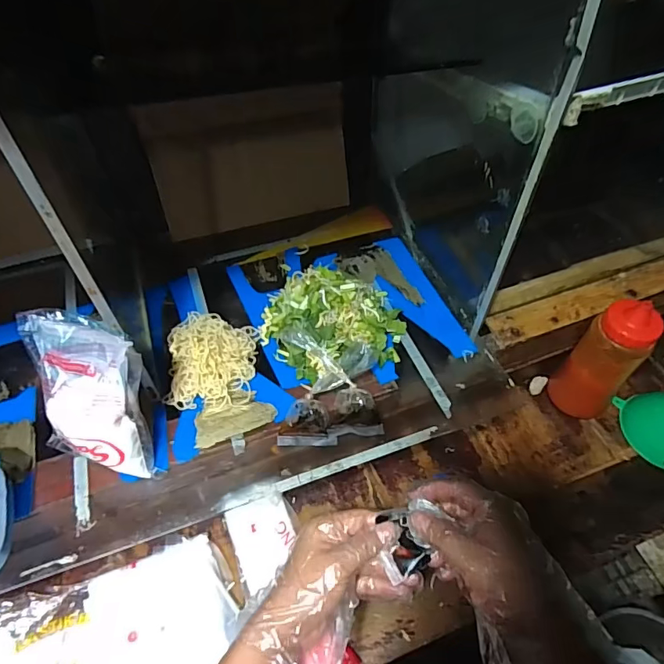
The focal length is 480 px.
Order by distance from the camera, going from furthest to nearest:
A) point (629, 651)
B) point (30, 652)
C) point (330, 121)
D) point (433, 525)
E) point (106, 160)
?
point (629, 651) → point (330, 121) → point (106, 160) → point (30, 652) → point (433, 525)

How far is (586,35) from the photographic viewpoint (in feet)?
1.054

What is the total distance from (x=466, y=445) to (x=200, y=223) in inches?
18.79

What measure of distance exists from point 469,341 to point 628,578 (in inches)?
30.81

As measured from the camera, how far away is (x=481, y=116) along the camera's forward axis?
17.71 inches

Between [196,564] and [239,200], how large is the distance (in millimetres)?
473

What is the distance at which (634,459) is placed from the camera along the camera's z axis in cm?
61.2

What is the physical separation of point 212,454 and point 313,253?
1.040ft

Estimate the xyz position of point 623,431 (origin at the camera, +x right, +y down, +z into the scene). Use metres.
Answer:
(0.391, 0.133, 0.642)

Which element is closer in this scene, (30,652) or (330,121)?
(30,652)

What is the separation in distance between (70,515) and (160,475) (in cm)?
8.4

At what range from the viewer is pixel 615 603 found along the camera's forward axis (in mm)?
1016

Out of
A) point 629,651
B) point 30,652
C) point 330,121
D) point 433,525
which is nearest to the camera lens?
point 433,525

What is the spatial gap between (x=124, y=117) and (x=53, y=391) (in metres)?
0.339

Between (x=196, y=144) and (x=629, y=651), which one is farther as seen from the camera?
(x=629, y=651)

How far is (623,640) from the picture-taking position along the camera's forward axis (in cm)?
117.2

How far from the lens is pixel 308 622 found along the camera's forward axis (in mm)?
365

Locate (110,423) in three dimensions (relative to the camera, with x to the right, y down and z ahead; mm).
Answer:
(-194, 80, 421)

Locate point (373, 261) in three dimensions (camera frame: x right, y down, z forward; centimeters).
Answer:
(5.6, -9.6, 65.4)

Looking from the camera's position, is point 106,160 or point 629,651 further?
point 629,651

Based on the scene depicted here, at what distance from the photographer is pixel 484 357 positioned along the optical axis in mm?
560

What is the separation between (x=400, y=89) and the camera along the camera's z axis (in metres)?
0.682

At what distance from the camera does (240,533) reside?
547mm
